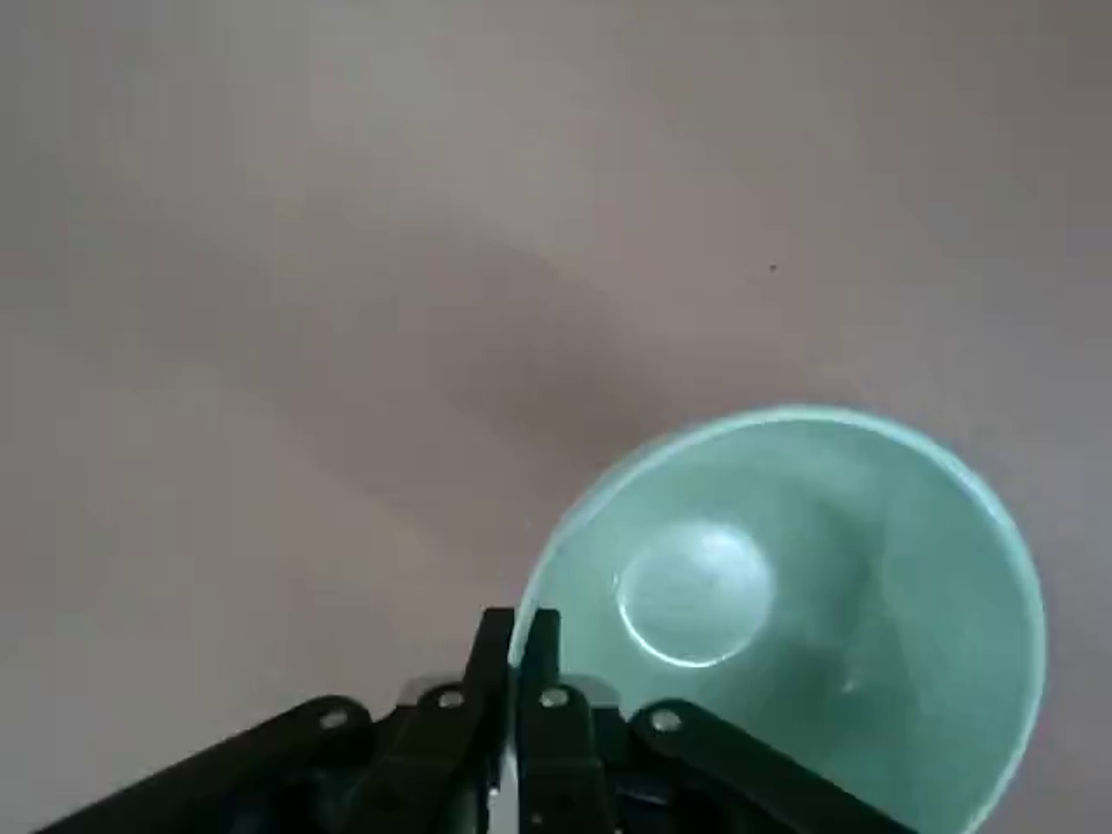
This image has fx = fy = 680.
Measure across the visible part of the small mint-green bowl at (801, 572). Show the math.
Physical size ~ 10.5 cm
Edge pixels: (583, 495), (1042, 682)
Apparent size = sqrt((1042 - 583)**2 + (682 - 495)**2) = 496 px
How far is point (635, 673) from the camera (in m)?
0.17
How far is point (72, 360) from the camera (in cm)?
27.2
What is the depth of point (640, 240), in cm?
25.4
